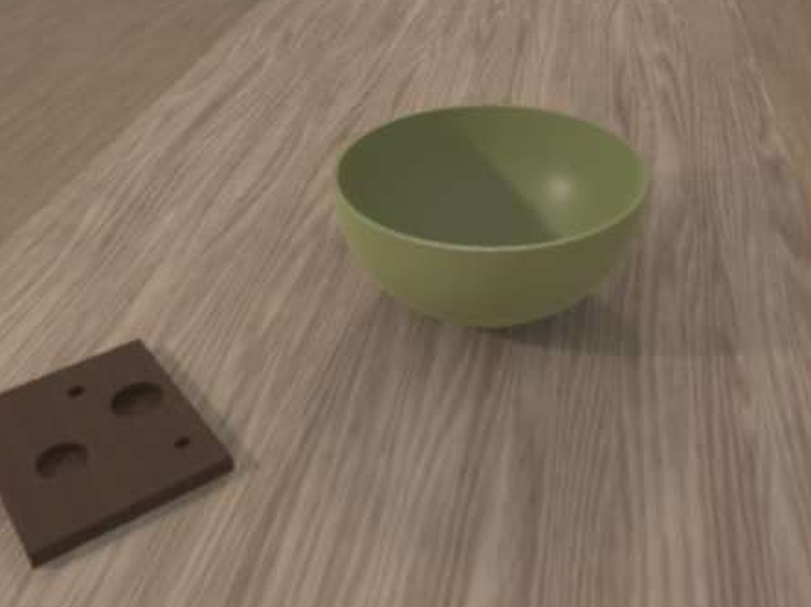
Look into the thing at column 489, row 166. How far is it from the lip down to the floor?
around 8 cm

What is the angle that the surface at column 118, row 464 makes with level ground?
around 0 degrees

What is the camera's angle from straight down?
around 54 degrees

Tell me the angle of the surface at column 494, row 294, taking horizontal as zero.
around 76 degrees

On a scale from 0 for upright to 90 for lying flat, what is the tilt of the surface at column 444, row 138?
around 8 degrees

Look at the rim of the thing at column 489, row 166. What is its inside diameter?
around 16 cm

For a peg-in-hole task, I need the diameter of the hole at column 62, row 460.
around 2 cm

